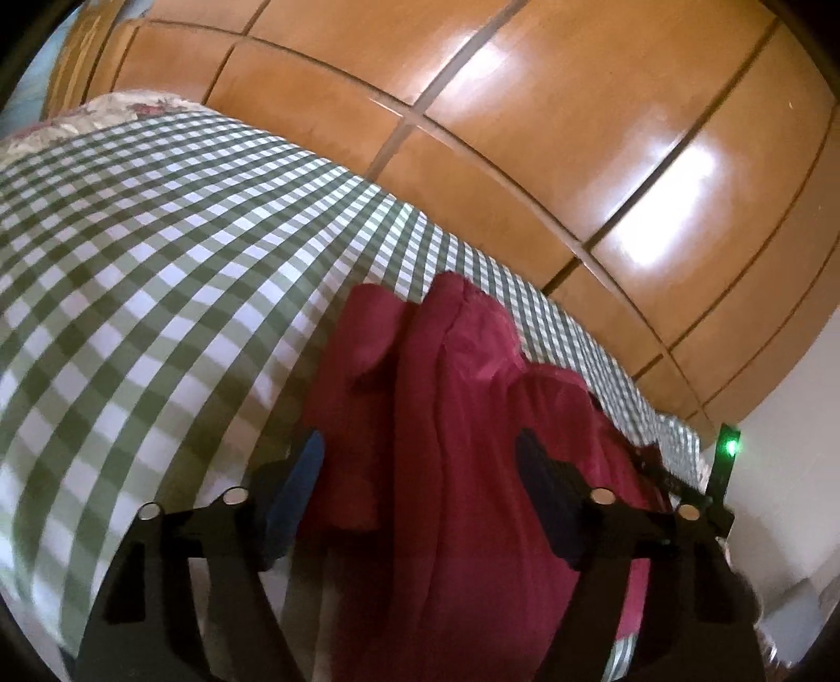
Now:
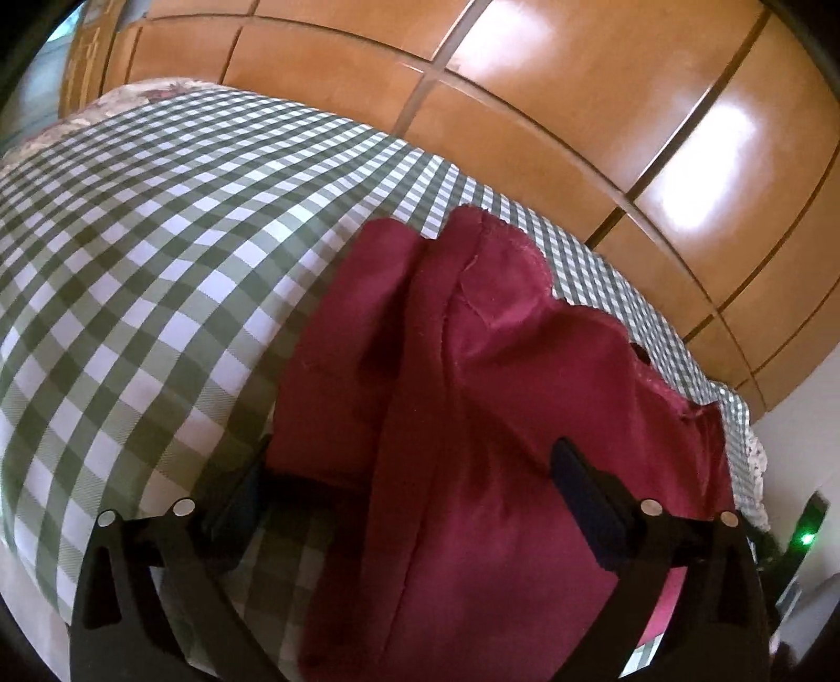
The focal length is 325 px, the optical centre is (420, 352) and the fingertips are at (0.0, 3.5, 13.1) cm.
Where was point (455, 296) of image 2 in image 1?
[440, 359]
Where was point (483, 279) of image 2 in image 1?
[463, 343]
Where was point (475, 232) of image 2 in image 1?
[458, 300]
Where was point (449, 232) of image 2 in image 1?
[433, 299]
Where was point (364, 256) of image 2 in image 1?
[357, 325]
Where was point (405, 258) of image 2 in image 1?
[393, 330]
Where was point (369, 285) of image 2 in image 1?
[364, 353]
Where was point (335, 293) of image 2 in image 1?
[329, 359]
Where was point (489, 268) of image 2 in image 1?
[468, 334]
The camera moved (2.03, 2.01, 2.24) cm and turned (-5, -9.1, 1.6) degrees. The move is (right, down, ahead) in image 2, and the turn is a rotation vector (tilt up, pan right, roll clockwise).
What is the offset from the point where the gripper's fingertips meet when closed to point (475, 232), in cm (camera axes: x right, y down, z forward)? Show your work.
Same point in image 1: (458, 300)
Lens distortion: too large to triangulate
Depth ≈ 17.3 cm
Right of the camera ≈ 3.1 cm
Down from the camera ≈ -6.8 cm
Offset = (right, down, depth) − fingertips = (3.1, -6.8, 17.3) − (0.0, 3.5, 13.1) = (3.1, -10.3, 4.2) cm
Between the fingers? no
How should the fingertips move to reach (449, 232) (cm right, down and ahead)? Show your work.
Same point in image 1: (433, 299)
Lens distortion: too large to triangulate
Depth ≈ 17.5 cm
Right of the camera ≈ 1.7 cm
Down from the camera ≈ -6.8 cm
Offset = (right, down, depth) − fingertips = (1.7, -6.8, 17.5) − (0.0, 3.5, 13.1) = (1.7, -10.3, 4.4) cm
Between the fingers? no
